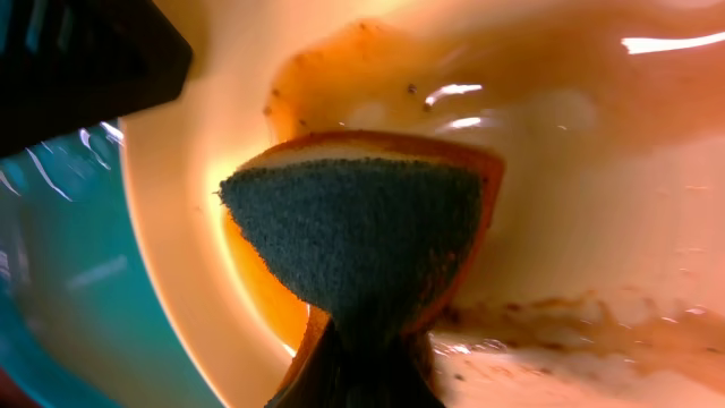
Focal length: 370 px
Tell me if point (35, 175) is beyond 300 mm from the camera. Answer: No
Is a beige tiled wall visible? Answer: No
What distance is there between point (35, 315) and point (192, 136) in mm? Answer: 171 mm
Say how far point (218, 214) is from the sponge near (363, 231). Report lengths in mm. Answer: 62 mm
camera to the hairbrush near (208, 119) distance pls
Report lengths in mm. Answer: I'd need a view that shows the hairbrush, and this one doesn't.
